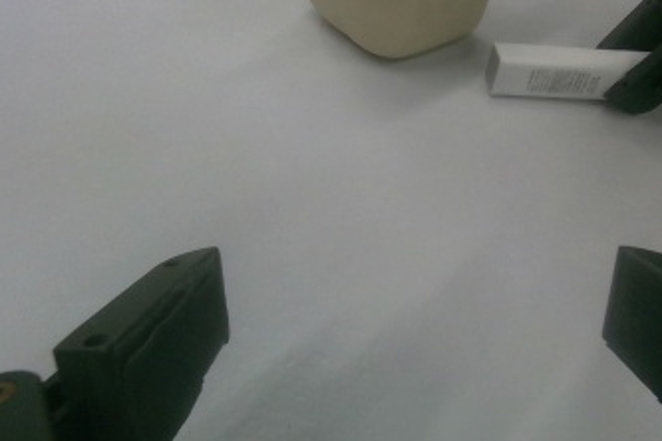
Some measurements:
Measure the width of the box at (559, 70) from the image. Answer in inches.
Roughly 0.9 inches
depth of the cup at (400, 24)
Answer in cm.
Roughly 20.3 centimetres
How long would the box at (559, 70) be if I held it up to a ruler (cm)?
Roughly 6.5 centimetres
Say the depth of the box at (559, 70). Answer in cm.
Roughly 20.7 centimetres
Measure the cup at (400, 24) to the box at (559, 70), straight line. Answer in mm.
Roughly 80 millimetres
